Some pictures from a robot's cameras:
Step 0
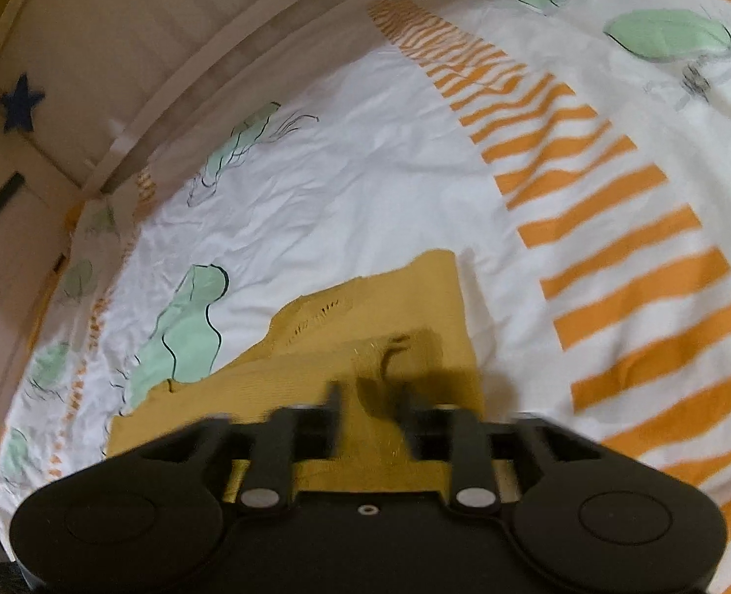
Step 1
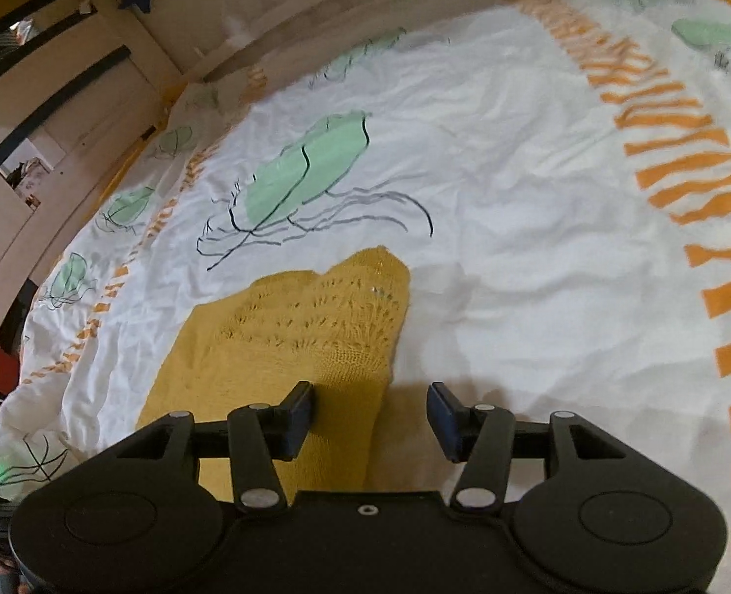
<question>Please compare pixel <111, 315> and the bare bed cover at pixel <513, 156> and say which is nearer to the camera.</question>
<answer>the bare bed cover at pixel <513, 156></answer>
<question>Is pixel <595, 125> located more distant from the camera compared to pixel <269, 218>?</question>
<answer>no</answer>
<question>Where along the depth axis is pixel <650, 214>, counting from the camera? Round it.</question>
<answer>0.17 metres</answer>
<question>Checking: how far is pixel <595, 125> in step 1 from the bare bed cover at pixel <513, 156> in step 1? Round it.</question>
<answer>0.09 metres</answer>
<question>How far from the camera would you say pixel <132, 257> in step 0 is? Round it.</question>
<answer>0.73 metres</answer>
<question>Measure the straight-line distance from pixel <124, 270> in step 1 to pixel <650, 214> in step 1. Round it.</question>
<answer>0.77 metres</answer>
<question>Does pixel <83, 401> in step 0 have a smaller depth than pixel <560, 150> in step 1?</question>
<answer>no</answer>
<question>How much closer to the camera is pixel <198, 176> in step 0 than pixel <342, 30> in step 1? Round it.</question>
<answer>0.15 metres</answer>
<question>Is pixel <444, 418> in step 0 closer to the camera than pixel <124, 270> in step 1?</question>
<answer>yes</answer>
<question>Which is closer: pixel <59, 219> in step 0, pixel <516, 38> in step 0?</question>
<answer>pixel <516, 38> in step 0</answer>
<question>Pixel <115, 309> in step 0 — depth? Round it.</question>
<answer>0.63 metres</answer>
